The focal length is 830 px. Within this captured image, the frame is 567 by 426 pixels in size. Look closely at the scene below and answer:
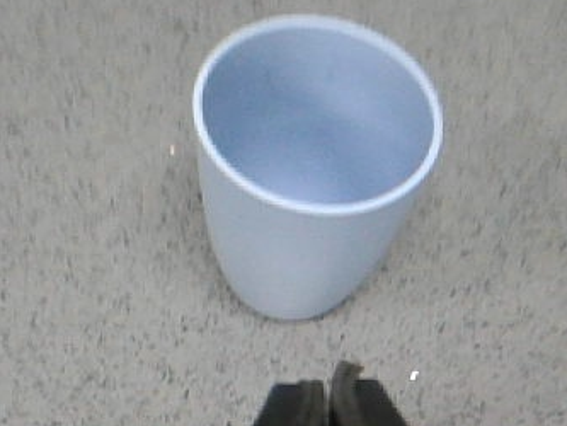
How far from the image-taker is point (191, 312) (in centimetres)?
33.7

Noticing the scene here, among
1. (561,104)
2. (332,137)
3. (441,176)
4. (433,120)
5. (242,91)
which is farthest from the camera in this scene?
(561,104)

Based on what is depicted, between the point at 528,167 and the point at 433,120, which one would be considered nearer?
the point at 433,120

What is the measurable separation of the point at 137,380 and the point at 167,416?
19mm

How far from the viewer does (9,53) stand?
0.40 meters

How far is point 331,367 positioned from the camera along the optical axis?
0.33m

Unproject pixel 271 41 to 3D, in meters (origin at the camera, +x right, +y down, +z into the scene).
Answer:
(-0.004, -0.058, 0.285)

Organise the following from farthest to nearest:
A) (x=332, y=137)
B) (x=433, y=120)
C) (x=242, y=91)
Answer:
(x=332, y=137)
(x=242, y=91)
(x=433, y=120)

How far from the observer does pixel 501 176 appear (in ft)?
1.27

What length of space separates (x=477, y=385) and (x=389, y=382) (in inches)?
1.42

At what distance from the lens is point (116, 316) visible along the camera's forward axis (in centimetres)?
33.3

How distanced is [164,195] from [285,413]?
264mm

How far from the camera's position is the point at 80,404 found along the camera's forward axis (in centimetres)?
31.2

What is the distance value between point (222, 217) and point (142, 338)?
0.08 m

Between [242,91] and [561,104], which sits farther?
[561,104]

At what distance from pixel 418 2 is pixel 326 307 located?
19.8cm

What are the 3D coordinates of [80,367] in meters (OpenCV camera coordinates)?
(-0.077, 0.059, 0.320)

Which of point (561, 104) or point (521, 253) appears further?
point (561, 104)

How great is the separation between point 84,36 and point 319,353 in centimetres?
19.5

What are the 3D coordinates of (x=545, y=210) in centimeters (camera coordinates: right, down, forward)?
(12.1, -0.1, 38.0)

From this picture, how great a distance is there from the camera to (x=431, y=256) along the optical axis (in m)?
0.36

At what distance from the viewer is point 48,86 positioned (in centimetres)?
39.2

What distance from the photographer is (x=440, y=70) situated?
1.379 ft
